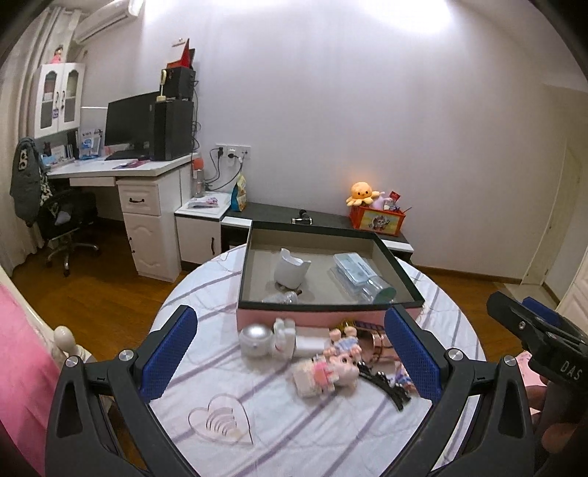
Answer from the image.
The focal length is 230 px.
From the lens, the monitor at 128,124 is about 115.1 cm away.
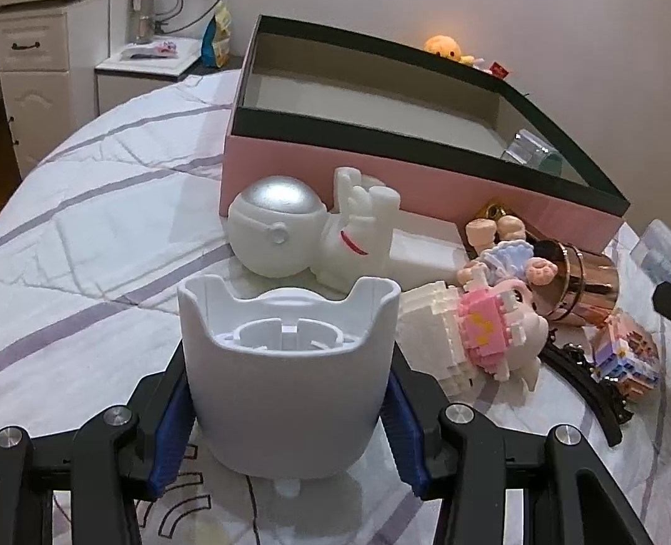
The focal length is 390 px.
From the lens, the white cup-shaped holder at 287,387 is about 7.8 cm away.
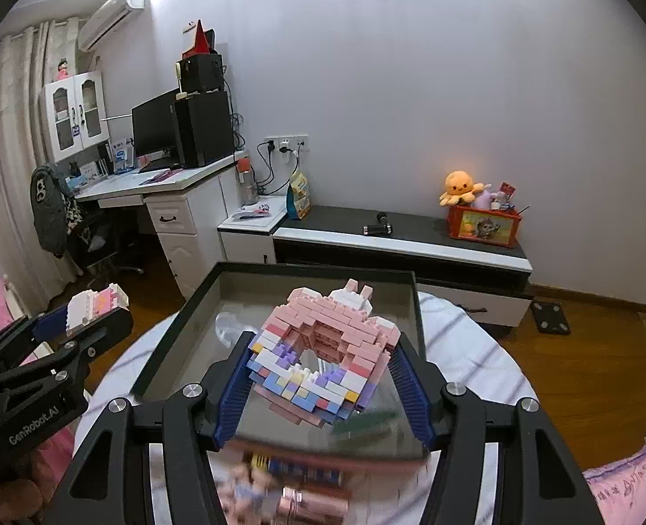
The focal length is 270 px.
From the lens, the box at 182,320 is about 29.5 cm away.
